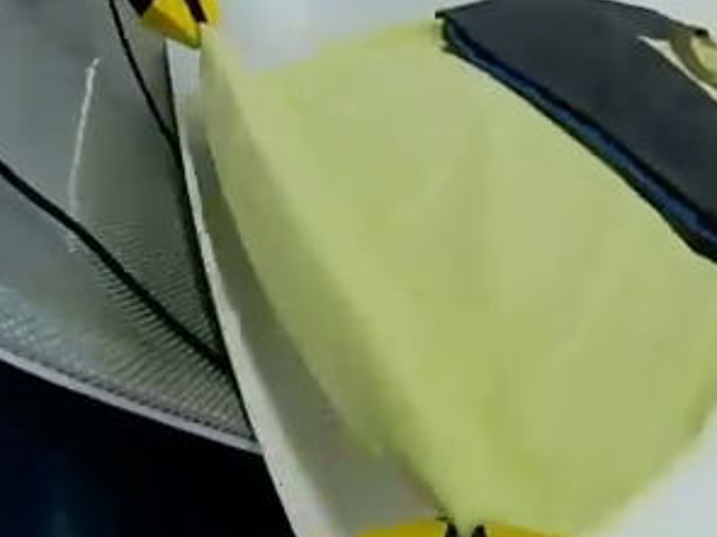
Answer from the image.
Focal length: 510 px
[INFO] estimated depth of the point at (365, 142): 287 millimetres
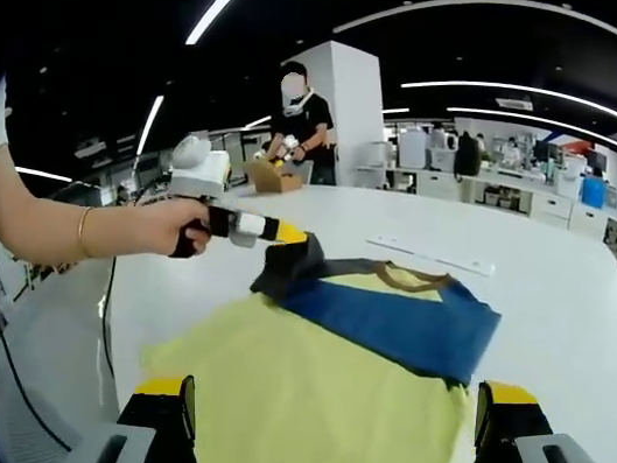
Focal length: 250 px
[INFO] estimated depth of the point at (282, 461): 135 millimetres
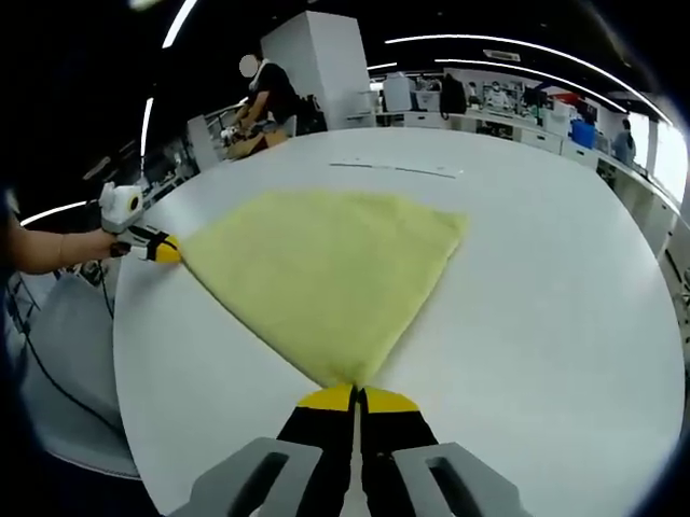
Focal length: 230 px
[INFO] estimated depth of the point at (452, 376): 120 millimetres
